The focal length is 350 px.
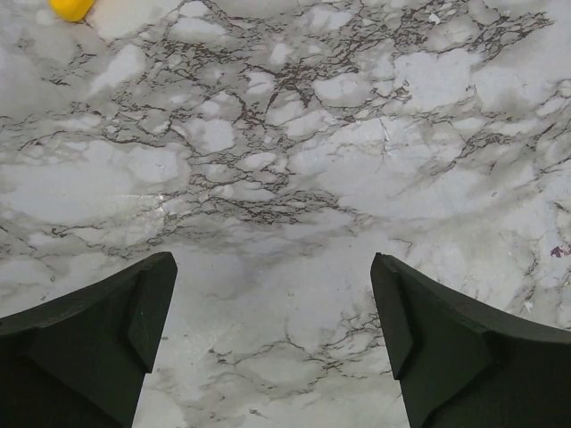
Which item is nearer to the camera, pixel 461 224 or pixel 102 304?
pixel 102 304

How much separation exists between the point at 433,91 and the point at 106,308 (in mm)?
244

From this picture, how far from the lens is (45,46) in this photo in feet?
0.707

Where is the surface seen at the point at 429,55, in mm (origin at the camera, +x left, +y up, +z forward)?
(-100, 115, 245)

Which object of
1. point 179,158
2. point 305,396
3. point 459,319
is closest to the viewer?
point 459,319

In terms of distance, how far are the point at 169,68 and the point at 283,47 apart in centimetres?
7.6

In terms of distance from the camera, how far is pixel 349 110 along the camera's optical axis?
0.240 meters

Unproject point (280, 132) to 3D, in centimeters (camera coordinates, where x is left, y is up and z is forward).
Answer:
(0.5, 5.8, 23.6)

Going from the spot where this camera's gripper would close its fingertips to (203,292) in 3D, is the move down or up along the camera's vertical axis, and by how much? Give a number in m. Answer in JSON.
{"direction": "down", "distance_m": 0.032}

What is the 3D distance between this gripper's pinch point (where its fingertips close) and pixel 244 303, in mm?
102

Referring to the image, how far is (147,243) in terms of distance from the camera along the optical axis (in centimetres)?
23.0

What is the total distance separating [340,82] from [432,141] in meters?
0.078

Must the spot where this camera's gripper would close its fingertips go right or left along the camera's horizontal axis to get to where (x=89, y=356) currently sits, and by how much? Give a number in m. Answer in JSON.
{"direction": "left", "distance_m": 0.044}

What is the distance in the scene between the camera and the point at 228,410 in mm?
244

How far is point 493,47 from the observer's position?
0.250 m

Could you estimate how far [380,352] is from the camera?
25.4 centimetres

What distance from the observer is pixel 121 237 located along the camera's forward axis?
8.97 inches

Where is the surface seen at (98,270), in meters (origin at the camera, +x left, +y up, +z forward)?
(0.124, -0.034, 0.228)

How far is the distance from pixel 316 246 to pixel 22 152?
0.198m

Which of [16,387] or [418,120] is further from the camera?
[418,120]

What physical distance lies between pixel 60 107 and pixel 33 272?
0.107 meters

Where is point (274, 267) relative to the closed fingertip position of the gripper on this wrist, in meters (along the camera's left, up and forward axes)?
(0.003, -0.015, 0.092)

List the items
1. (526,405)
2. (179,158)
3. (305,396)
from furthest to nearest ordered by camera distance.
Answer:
(305,396) → (179,158) → (526,405)

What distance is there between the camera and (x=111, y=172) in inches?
8.85

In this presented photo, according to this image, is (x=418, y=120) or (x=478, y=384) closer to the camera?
(x=478, y=384)

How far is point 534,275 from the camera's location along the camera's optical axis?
0.869 feet

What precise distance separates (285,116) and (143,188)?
106 millimetres
